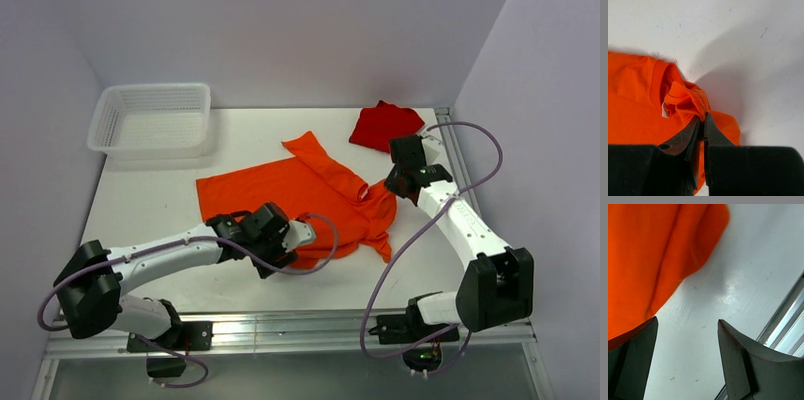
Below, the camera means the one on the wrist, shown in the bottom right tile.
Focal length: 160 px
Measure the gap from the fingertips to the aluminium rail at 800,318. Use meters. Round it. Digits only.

0.16

